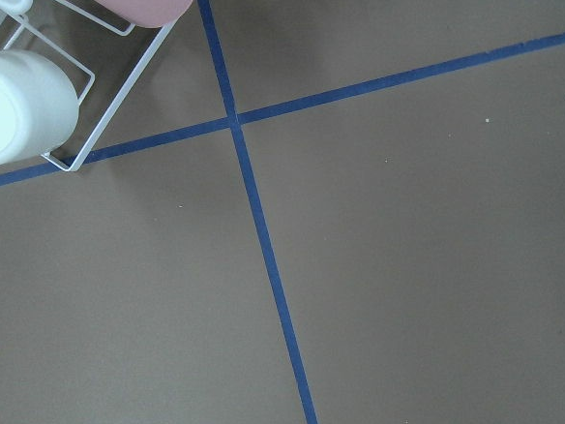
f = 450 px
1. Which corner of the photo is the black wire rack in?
Top left, but the rack is white
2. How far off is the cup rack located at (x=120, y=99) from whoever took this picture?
39.9 cm
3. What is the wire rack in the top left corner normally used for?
Holding cups or dishes
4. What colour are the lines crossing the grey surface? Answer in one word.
Blue
